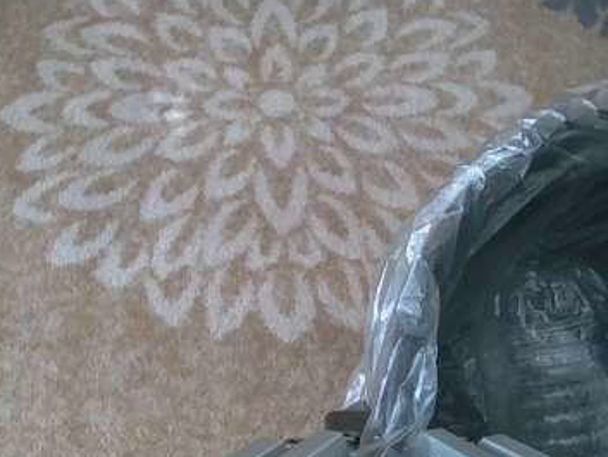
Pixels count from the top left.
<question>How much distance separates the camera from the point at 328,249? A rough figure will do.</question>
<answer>Roughly 526 millimeters</answer>
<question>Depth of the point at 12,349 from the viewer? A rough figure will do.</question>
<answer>Roughly 476 millimeters</answer>
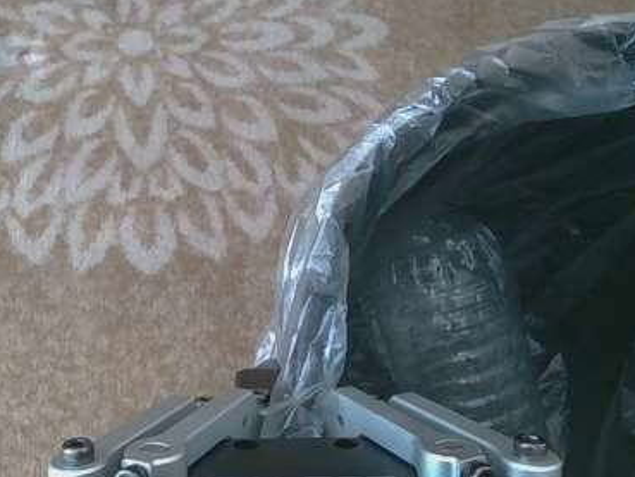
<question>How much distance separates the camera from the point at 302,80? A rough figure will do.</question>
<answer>Roughly 590 millimeters</answer>
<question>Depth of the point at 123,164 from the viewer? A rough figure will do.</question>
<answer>Roughly 523 millimeters</answer>
